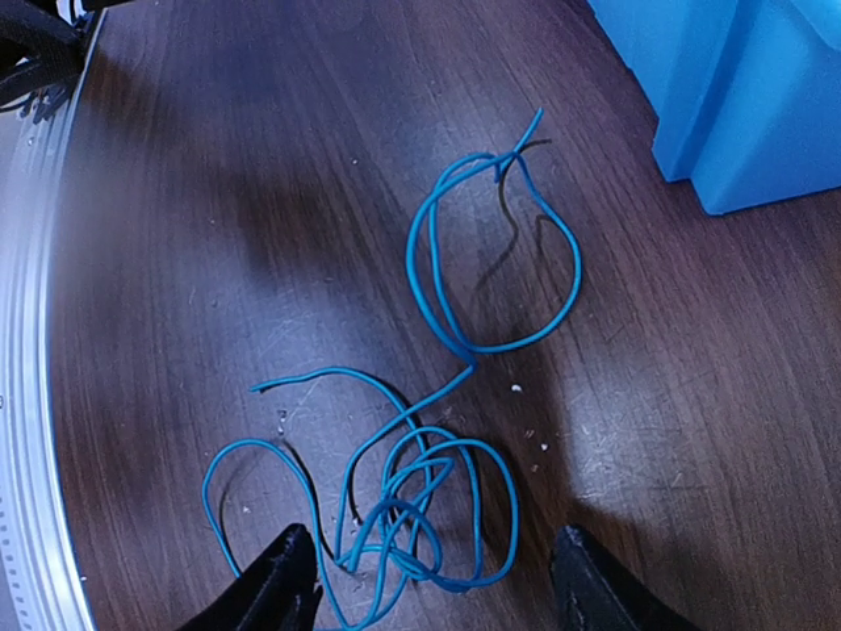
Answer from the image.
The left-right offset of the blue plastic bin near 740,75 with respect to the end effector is 0.077 meters to the right.
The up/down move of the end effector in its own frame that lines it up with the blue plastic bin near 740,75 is 0.109 meters up.
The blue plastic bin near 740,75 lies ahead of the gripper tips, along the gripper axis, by 0.036 meters.
